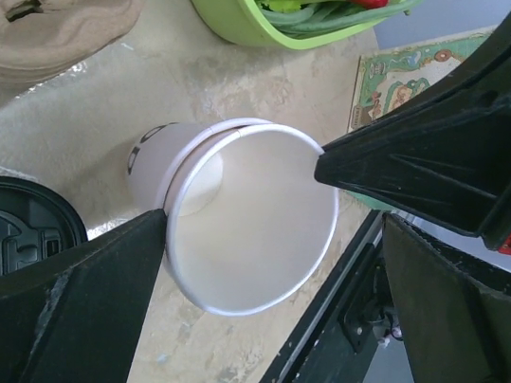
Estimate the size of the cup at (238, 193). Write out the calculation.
Actual size ≈ 8.9 cm
Edges: (205, 127), (288, 295)
Size in pixels = √((288 − 205)² + (295 − 127)²) = 187 px
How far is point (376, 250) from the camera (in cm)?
54.6
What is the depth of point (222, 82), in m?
0.342
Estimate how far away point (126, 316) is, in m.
0.112
